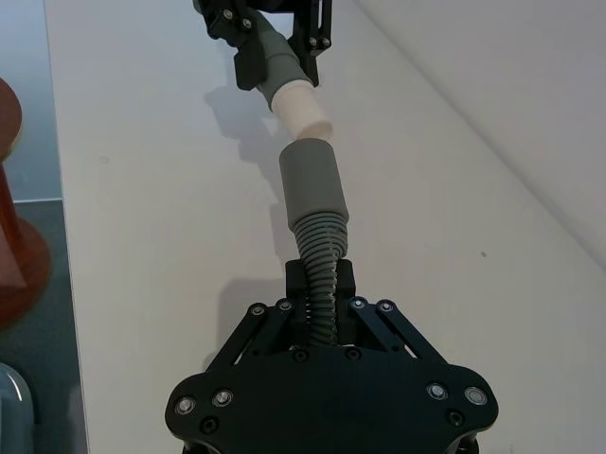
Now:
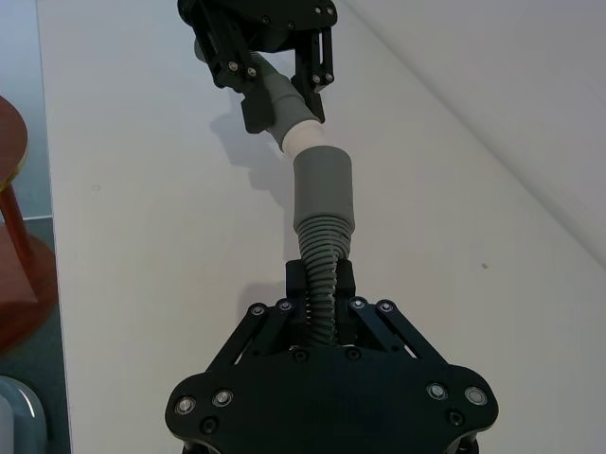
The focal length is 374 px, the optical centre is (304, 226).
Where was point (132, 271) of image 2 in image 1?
[141, 244]
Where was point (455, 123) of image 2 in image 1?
[455, 116]
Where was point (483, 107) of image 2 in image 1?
[482, 102]
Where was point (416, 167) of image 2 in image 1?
[417, 157]
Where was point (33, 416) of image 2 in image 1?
[20, 400]
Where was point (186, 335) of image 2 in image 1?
[195, 306]
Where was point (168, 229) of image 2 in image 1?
[176, 204]
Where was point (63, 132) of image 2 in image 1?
[70, 106]
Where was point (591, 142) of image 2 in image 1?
[586, 138]
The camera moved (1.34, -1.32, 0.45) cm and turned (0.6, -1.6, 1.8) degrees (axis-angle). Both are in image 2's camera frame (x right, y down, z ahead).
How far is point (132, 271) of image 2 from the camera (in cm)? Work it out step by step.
Match in image 1: (141, 244)
Lens distortion: small
Without the rotation = (141, 244) rotated by (-0.6, 1.6, -1.8) degrees = (154, 253)
Shift in x = 154 - 132 = 22 px
Pixels from centre = 154 - 304 = -150 px
Depth = (focal length * move right - pixels from centre * move ahead) / shift = (374 * 1.34 - (-150) * 0.45) / 22 = (501.16 - (-67.5)) / 22 = 568.66 / 22 = 25.8 cm
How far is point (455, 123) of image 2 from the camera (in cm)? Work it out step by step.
Match in image 1: (455, 116)
Lens distortion: small
Without the rotation = (455, 116) rotated by (-0.6, 1.6, -1.8) degrees = (463, 114)
Shift in y = 114 - 123 = -9 px, too small to triangulate
Depth by eye ~ 52.7 cm
